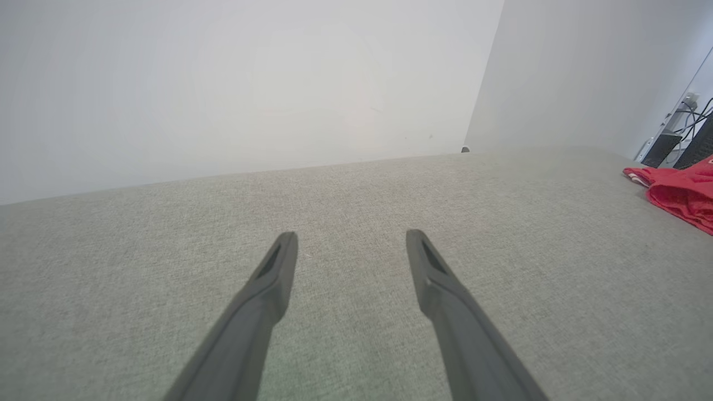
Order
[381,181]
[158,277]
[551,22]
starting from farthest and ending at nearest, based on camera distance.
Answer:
[551,22] → [381,181] → [158,277]

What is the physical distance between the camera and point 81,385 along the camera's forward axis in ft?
0.401

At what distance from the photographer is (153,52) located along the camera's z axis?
385 mm

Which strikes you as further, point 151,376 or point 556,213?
point 556,213

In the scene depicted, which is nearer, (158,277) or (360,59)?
(158,277)

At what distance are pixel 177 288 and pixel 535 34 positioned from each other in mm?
784

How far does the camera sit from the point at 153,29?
372 mm

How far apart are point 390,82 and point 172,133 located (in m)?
0.408

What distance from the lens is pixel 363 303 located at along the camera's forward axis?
6.64 inches

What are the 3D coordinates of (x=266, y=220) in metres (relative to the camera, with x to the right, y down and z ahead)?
(-0.078, 0.027, 0.234)

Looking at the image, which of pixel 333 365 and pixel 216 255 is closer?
pixel 333 365

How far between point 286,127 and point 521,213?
41.2 cm

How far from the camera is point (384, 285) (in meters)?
0.180

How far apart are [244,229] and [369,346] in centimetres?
13.6

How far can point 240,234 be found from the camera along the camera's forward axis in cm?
21.8

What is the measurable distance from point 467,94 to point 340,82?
0.309 m

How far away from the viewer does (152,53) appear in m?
0.385

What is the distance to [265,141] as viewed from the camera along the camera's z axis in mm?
512

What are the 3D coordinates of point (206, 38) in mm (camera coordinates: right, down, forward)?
(-226, -227, 401)

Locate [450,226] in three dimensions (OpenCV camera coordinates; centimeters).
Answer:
(8.2, 3.3, 23.5)

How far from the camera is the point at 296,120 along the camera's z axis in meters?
0.513

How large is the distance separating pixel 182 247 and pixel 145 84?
34.0 cm

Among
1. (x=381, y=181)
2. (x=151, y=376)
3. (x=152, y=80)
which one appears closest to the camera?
(x=151, y=376)
